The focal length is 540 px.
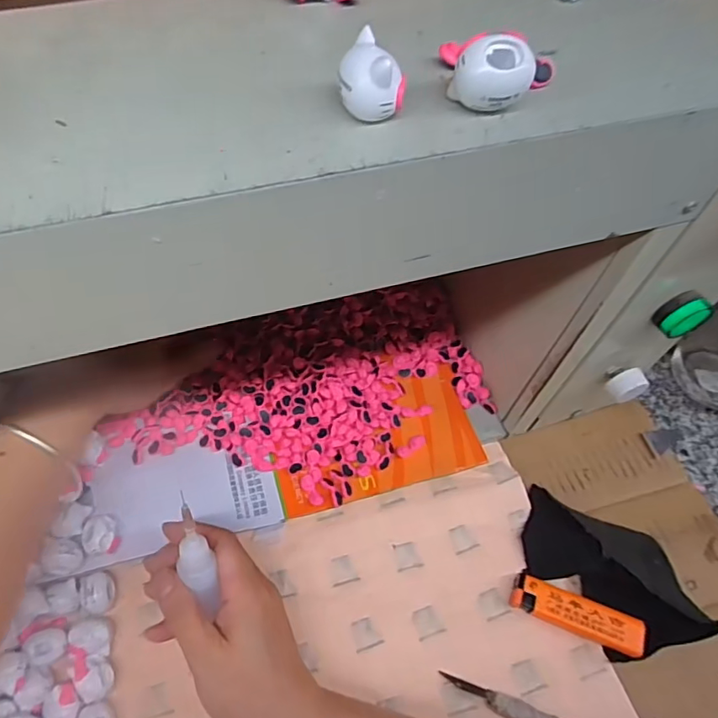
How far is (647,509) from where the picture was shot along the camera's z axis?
0.41m

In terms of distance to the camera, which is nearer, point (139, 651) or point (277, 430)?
point (139, 651)

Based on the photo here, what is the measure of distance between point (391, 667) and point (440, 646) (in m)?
0.03

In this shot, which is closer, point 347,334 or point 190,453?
point 190,453

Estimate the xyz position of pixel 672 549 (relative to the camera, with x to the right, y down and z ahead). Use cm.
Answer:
(21.8, 13.5, 39.9)

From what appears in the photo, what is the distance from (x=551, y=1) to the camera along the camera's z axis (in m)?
0.25

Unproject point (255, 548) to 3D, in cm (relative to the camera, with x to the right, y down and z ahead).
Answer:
(-7.4, 13.4, 36.8)

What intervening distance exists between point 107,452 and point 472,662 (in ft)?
0.94

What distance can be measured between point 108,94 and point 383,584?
32.3 cm

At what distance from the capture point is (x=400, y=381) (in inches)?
17.24

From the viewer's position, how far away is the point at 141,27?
0.691 ft

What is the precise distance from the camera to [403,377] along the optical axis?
441 millimetres

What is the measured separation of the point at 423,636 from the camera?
34.8 centimetres

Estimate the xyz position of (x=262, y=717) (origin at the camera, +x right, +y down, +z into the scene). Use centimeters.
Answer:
(-4.9, 18.3, 26.4)

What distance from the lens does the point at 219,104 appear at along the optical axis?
187mm

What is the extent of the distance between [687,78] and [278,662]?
31.7 centimetres

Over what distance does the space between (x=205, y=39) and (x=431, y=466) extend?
30.2cm

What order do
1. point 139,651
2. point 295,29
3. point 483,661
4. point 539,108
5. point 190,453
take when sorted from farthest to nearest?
1. point 190,453
2. point 483,661
3. point 139,651
4. point 295,29
5. point 539,108

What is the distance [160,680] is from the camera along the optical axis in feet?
1.01

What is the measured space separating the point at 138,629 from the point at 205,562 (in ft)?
0.28

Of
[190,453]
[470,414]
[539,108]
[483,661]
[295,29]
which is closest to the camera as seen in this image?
[539,108]

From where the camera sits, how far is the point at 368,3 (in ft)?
0.78

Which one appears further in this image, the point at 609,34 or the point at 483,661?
the point at 483,661
